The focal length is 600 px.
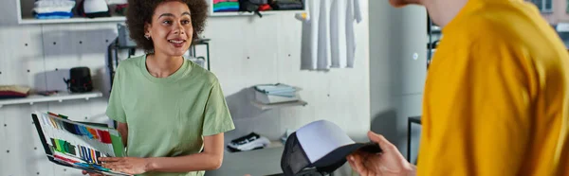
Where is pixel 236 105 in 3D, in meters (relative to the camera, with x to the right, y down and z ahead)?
(-0.36, 0.13, 4.52)

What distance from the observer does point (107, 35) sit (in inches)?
158

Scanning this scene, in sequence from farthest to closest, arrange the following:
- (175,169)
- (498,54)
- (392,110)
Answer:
(392,110), (175,169), (498,54)

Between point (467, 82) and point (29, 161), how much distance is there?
12.5ft

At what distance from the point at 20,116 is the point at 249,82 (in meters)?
1.61

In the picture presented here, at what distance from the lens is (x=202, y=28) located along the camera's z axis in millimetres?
2193

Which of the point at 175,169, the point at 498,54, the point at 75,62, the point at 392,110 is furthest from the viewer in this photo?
the point at 392,110

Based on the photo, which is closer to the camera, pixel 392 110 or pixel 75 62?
pixel 75 62

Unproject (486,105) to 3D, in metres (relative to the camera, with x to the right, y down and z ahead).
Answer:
(0.27, 0.02, 0.79)

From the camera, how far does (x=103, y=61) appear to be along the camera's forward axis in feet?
13.3

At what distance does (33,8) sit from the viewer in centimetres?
380

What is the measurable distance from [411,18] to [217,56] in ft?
5.87

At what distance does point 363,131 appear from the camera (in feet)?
16.8

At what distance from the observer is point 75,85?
12.7ft

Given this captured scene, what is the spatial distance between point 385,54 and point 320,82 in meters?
0.69

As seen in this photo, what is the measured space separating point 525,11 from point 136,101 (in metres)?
1.41

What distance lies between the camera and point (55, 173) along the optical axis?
4.10 m

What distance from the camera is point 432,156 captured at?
0.84 metres

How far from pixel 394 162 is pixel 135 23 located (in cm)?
118

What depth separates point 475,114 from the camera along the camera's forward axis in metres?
0.80

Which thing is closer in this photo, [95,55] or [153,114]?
[153,114]

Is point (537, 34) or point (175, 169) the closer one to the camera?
point (537, 34)

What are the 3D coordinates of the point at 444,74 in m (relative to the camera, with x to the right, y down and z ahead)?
(0.22, -0.02, 0.82)
